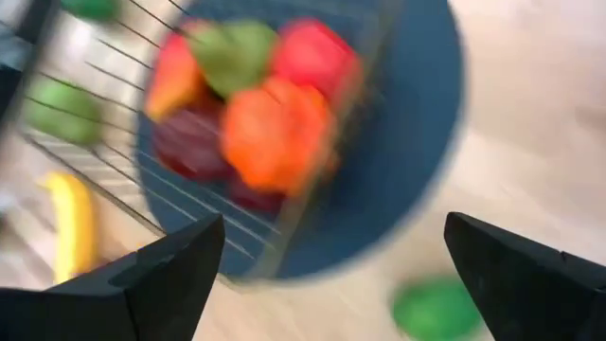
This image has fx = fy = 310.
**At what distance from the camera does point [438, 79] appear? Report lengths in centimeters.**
26.6cm.

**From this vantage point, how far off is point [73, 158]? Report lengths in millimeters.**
432mm.

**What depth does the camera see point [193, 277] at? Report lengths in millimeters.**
84mm.

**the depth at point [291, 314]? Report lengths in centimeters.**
28.6cm.

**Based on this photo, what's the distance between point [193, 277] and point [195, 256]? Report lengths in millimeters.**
6mm.

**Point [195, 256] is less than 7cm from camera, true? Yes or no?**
No.

